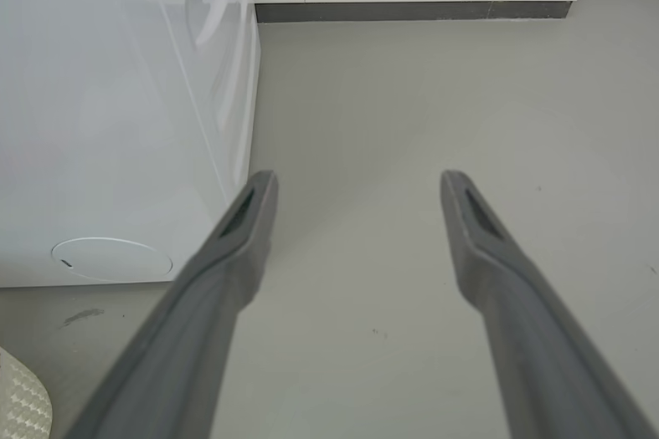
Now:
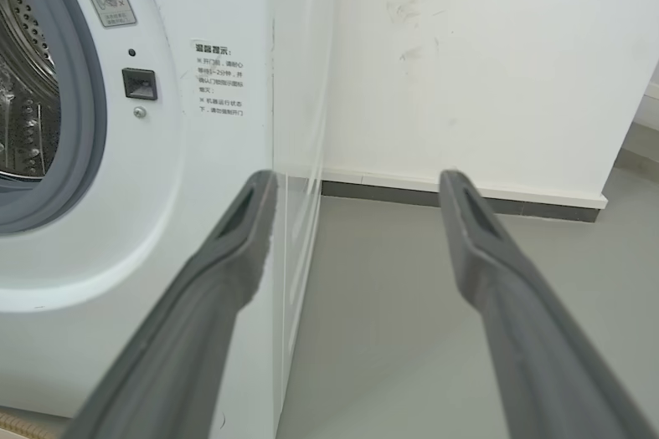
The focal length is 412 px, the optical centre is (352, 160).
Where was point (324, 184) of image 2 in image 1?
[259, 8]
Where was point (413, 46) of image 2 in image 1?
out of view
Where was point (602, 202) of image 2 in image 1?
out of view
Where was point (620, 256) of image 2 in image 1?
[590, 51]
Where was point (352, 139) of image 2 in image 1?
out of view
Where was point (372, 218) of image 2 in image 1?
[320, 42]
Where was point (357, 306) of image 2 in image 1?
[313, 135]
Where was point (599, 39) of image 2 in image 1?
out of view
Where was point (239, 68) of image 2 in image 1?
out of view
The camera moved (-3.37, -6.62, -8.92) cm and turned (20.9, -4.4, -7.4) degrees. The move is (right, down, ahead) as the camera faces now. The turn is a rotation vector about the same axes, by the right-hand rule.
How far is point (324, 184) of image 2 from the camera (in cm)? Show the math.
Same point in image 1: (259, 8)
Lens distortion: small
Corrected for the turn = (259, 8) rotated by (-20.9, 4.4, 7.4) degrees = (306, 157)
Shift in y = 157 - 184 = -27 px
Pixels from centre = 157 - 160 = -3 px
Depth = (focal length * move down - pixels from centre * move ahead) / shift = (412 * (-6.62) - (-3) * (-8.92)) / (-27) = (-2727.44 - 26.76) / (-27) = -2754.2 / (-27) = 102.0 cm
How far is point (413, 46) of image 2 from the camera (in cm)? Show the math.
Same point in image 1: out of view, so can't triangulate
Depth by eye ≈ 86.6 cm
